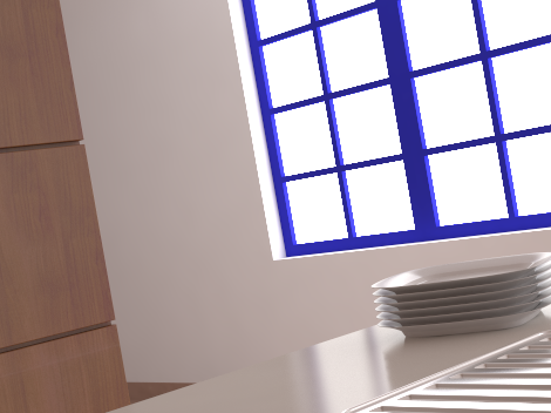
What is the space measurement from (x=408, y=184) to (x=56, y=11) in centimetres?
258

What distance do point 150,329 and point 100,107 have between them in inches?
50.7

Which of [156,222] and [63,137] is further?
[156,222]

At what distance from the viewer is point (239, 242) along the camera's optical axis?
5213 millimetres

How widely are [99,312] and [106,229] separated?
3.79 metres

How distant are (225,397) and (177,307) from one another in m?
4.50

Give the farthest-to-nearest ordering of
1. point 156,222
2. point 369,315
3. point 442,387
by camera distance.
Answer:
point 156,222 → point 369,315 → point 442,387

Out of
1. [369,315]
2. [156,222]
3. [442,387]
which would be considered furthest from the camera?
[156,222]

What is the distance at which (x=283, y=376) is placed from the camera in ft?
4.02

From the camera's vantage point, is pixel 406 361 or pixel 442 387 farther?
pixel 406 361

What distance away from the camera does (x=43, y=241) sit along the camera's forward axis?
2.15 meters

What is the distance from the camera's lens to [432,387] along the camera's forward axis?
105 cm

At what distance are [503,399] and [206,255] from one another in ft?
14.7

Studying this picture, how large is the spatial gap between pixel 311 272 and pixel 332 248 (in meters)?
0.15

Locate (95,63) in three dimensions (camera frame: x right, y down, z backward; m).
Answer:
(-1.02, -0.81, -5.84)

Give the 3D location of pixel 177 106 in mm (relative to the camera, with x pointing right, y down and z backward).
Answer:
(-512, -523, -5408)

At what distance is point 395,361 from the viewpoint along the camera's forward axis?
1.20m

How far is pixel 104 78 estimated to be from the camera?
19.0 feet

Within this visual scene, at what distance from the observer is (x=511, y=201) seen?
4236mm

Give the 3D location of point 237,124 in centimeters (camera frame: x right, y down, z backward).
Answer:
(-19, -40, -512)

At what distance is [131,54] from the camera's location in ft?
18.4

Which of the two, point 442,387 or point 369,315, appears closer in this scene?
point 442,387

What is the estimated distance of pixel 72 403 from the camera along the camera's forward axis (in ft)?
7.05
